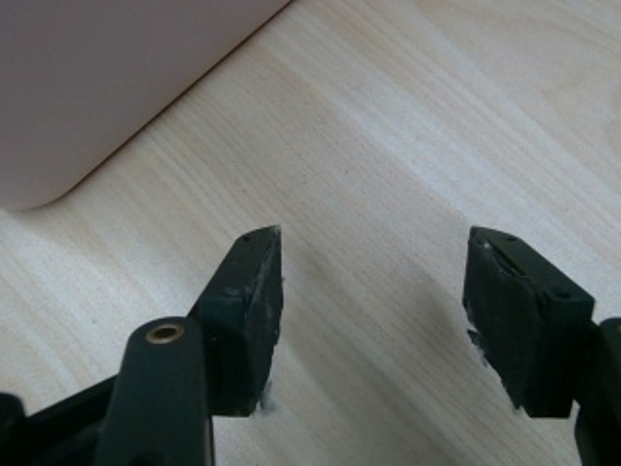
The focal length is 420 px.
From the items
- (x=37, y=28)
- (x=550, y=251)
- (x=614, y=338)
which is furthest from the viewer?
(x=550, y=251)

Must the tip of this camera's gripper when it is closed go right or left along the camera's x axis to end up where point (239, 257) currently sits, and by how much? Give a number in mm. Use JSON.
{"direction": "left", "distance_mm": 30}

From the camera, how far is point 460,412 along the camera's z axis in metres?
0.107

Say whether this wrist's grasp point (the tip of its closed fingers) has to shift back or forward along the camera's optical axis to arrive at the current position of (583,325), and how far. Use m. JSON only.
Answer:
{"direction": "back", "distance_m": 0.047}

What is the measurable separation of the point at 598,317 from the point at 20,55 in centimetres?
15.6

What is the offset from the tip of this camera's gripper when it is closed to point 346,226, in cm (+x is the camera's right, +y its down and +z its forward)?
(-0.5, -0.8, 1.3)

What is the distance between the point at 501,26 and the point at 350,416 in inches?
5.32

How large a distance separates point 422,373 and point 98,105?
0.115m

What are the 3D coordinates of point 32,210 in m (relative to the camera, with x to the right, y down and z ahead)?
(-0.086, -0.007, 0.135)

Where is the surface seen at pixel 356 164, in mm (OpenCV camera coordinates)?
(14, -21, 130)

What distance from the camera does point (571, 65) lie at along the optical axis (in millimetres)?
134

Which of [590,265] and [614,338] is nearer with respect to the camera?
[614,338]

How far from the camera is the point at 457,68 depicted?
0.137 metres

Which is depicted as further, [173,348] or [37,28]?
[37,28]

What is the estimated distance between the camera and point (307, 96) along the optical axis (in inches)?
5.47

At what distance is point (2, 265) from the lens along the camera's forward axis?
0.430 feet

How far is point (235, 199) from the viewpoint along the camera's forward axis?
13.0 cm

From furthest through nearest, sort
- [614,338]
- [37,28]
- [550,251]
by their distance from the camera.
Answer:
[550,251] → [37,28] → [614,338]

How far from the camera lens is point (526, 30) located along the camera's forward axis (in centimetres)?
14.0

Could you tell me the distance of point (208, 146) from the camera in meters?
0.137

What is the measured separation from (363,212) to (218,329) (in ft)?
0.220

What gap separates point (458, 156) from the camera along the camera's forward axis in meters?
0.128

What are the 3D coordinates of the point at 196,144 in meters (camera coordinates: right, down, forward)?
(-0.036, -0.028, 0.137)

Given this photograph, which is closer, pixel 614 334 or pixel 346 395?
pixel 614 334

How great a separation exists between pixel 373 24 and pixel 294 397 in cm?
12.4

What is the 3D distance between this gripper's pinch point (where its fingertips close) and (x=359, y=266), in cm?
1.0
